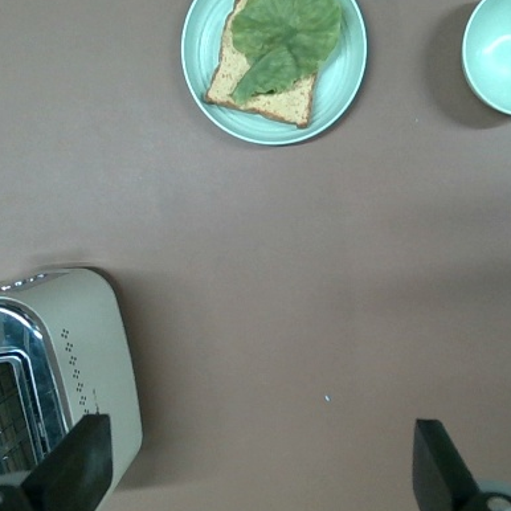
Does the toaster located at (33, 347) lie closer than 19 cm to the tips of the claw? no
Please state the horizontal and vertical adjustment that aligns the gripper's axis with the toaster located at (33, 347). 21.7 cm left, 4.4 cm down
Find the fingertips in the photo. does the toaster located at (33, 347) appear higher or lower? higher
